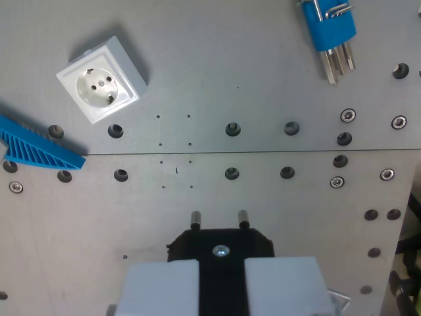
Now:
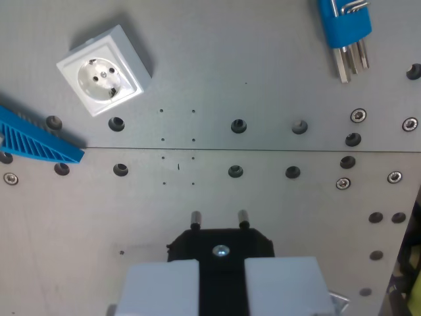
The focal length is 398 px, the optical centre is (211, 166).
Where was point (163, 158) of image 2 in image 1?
[161, 162]
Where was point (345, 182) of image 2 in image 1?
[338, 180]
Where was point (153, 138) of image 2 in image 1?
[151, 143]
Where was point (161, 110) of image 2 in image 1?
[158, 116]
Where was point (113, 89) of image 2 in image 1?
[110, 97]
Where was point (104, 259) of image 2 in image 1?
[107, 263]
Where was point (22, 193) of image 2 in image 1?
[27, 200]
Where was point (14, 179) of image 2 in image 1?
[19, 187]
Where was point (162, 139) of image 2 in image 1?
[160, 144]
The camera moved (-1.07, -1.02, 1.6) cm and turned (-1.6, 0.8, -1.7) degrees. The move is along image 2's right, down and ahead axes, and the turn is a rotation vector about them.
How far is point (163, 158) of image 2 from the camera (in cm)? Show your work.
Match in image 1: (161, 162)
Lens distortion: small
With the camera's turn undone = (161, 162) rotated by (1.6, -0.8, 1.7) degrees = (156, 149)
Disparity in y = 149 - 158 = -9 px, too small to triangulate
Depth ≈ 47.6 cm
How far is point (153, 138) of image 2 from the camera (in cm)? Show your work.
Match in image 1: (151, 143)
Lens distortion: small
With the camera's turn undone = (151, 143) rotated by (1.6, -0.8, 1.7) degrees = (146, 130)
Disparity in y = 130 - 138 = -8 px, too small to triangulate
Depth ≈ 46.3 cm
